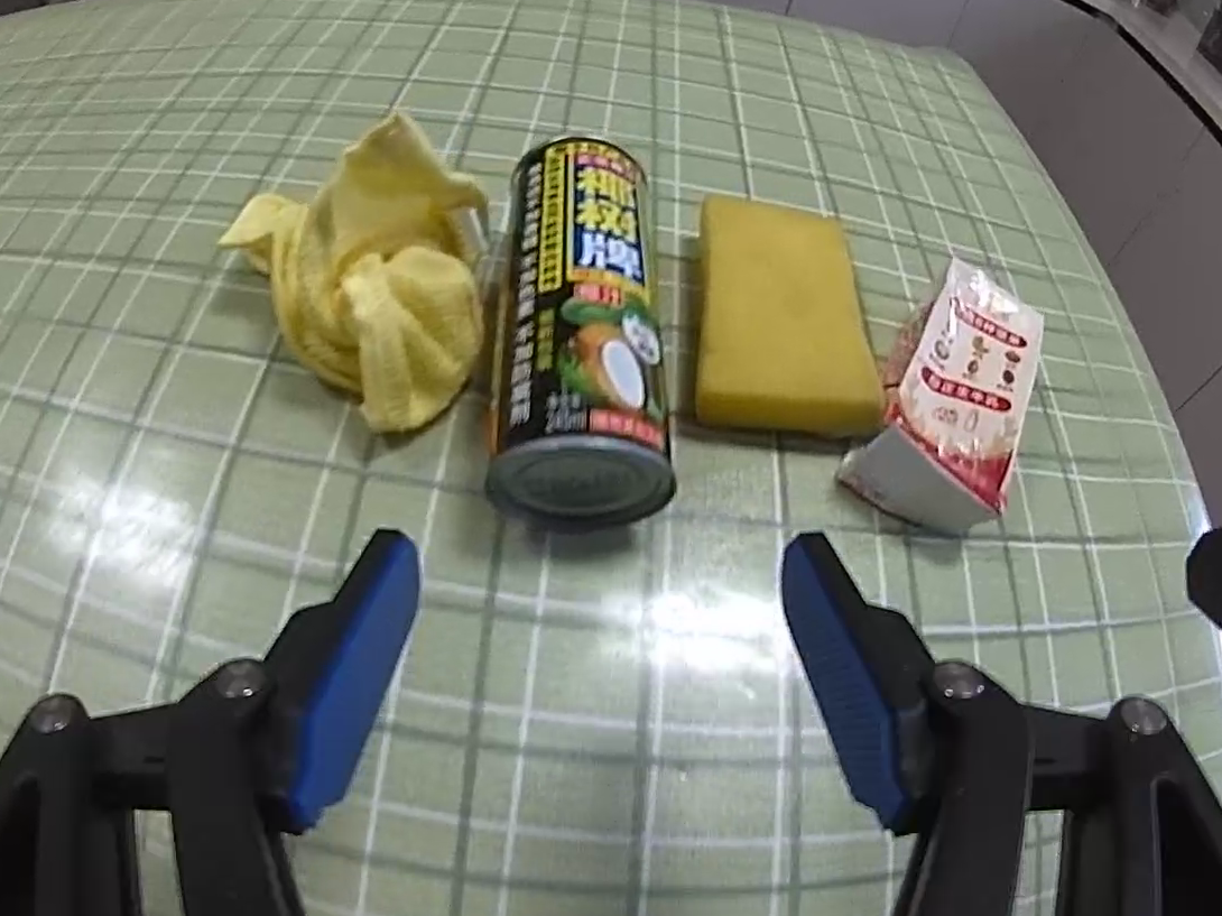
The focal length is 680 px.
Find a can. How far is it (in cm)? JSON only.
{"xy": [585, 345], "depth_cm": 18.2}
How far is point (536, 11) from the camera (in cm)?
40.7
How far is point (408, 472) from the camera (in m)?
0.208
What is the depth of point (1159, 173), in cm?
112.7
